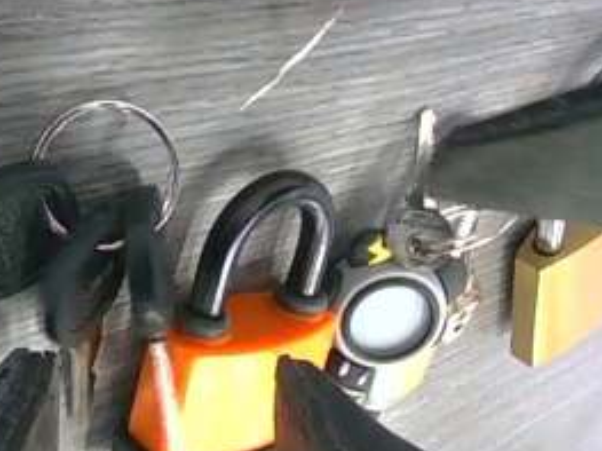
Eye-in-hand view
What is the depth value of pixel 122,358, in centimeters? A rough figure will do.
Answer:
Somewhere near 17 cm.
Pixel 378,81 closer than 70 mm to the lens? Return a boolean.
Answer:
false
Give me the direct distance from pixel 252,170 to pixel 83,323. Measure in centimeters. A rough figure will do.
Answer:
Approximately 4 cm.
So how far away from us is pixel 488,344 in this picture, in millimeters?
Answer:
297 mm from the camera.
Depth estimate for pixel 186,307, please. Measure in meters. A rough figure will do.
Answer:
About 0.16 m from the camera.
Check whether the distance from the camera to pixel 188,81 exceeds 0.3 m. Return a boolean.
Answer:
false
